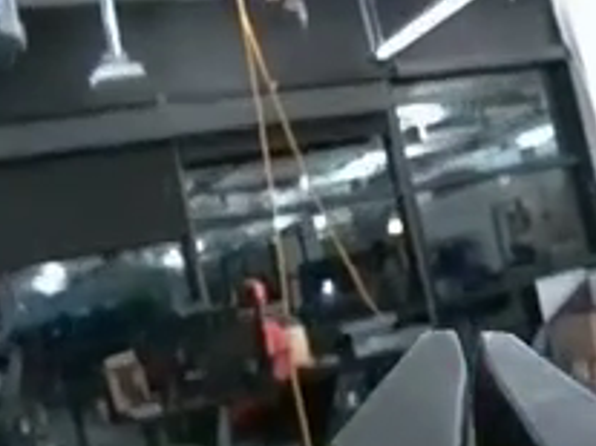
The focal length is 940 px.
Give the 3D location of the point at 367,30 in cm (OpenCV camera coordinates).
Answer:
(41.2, -111.9, 545.6)

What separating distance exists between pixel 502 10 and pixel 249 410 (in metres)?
2.807

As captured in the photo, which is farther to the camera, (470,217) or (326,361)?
(470,217)

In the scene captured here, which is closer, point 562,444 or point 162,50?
point 562,444

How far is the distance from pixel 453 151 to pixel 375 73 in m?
0.637

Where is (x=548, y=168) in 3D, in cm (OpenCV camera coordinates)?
(150.8, -33.0, 553.2)

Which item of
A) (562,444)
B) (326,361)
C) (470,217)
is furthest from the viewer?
(470,217)

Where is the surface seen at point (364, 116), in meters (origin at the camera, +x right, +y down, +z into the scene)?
(0.390, -0.610, 5.382)

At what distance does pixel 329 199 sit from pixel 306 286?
0.501 meters

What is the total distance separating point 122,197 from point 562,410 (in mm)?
5107

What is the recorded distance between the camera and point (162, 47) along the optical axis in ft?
17.247

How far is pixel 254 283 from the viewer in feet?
16.794

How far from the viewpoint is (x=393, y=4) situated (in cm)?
549.4

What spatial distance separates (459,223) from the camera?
540.0 centimetres

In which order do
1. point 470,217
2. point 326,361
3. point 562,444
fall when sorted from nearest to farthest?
point 562,444
point 326,361
point 470,217

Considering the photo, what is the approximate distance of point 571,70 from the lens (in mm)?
5624

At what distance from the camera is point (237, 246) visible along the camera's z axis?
17.000ft

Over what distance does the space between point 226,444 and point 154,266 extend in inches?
39.63

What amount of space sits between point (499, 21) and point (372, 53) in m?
0.840

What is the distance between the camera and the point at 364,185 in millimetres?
5332

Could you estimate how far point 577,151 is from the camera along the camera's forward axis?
18.294 feet

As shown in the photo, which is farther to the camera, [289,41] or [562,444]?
[289,41]

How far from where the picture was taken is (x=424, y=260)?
5343 mm
